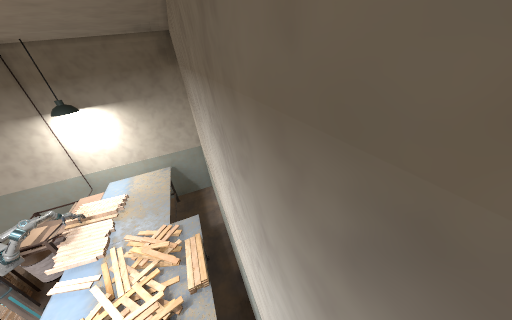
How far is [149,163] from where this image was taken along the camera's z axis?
3505 mm

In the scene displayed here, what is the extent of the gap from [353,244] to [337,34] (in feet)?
0.431

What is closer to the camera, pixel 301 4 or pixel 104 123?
pixel 301 4

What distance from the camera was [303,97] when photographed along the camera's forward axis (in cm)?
13.9

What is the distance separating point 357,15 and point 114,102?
12.139 feet

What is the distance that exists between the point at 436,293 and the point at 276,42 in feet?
0.598

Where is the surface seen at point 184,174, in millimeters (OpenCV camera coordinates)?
(-1467, 297, 3858)

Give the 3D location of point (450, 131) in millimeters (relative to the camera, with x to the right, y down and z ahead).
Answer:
(67, -10, 65)

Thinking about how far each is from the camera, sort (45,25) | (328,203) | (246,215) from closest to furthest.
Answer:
(328,203)
(246,215)
(45,25)

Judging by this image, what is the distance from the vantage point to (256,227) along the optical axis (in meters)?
0.473

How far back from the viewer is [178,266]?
5.996ft

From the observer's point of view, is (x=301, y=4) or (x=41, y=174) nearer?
(x=301, y=4)

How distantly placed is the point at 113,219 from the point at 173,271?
1.336 meters

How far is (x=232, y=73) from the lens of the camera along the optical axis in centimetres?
29.6

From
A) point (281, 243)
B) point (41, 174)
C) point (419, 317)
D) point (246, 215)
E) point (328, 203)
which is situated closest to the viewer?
point (419, 317)

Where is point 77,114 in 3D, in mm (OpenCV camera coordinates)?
(-2668, -680, 2812)

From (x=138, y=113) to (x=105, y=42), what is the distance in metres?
1.000

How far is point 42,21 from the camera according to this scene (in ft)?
5.138

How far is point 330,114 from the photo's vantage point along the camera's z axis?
0.118m

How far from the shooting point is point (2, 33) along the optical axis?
5.885ft

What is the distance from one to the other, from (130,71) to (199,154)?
1.724 meters

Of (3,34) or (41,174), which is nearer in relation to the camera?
(3,34)

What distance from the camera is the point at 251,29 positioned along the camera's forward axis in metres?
0.189
